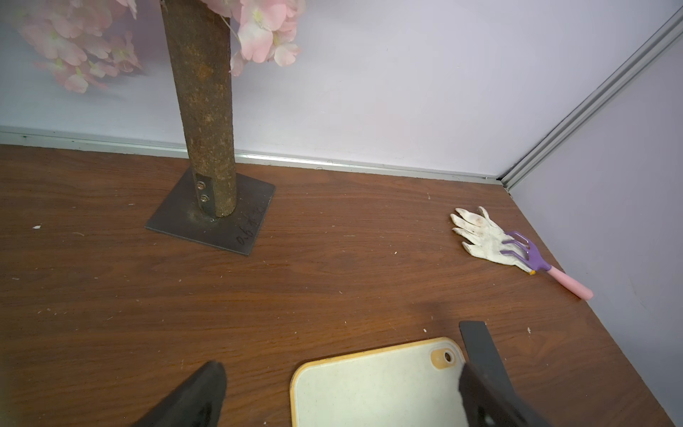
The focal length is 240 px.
How much farther than the spot at 252,35 is the spot at 72,235 from the camera? -> Around 15cm.
Estimate the distance from the camera to the spot at 466,74. -> Around 44cm.
depth from camera for the spot at 168,296 -> Around 29cm.
distance from camera to the spot at 577,57? -> Around 45cm.
Depth estimate for the spot at 249,254, please. -> Around 34cm.
depth from camera for the spot at 334,368 -> Around 30cm.
